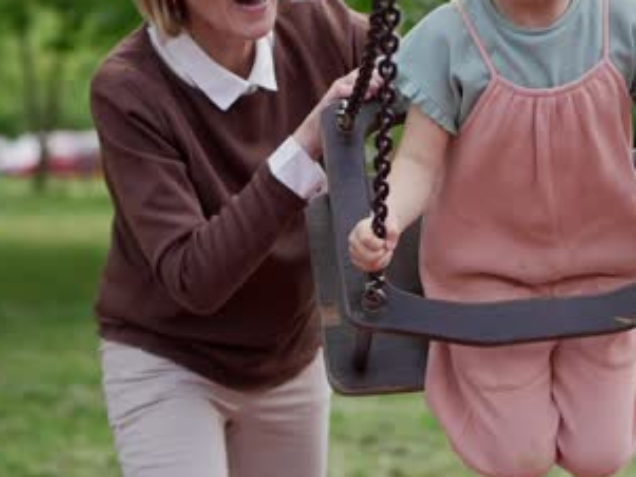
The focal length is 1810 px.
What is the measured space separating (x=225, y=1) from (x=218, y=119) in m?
0.23

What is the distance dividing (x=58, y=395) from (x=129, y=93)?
5989 millimetres

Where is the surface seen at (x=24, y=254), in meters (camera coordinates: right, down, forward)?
(-3.00, 0.16, 18.43)

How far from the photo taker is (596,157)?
3.03 m

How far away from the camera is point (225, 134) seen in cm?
331

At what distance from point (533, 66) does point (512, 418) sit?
1.95 ft

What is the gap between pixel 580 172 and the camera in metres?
3.04

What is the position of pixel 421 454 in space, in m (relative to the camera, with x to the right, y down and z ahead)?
(0.43, 0.90, 7.59)

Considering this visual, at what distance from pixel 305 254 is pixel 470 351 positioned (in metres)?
0.44

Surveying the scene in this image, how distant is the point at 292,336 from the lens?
3434mm

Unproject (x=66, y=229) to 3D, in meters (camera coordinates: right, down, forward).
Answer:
(-3.21, -0.12, 23.07)

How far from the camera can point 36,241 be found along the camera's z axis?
2047 cm

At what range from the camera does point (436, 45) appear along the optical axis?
3032mm

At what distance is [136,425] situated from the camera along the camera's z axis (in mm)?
3219

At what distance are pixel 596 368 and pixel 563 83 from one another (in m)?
0.49

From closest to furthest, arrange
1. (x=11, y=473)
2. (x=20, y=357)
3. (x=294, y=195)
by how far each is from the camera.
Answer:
(x=294, y=195)
(x=11, y=473)
(x=20, y=357)

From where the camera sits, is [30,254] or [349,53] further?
[30,254]

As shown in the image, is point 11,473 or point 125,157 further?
point 11,473

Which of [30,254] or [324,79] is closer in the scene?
[324,79]

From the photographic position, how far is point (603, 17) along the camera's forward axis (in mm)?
3075

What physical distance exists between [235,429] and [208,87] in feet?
2.15

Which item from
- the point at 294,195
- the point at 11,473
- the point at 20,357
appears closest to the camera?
the point at 294,195

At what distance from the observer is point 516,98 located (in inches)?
118
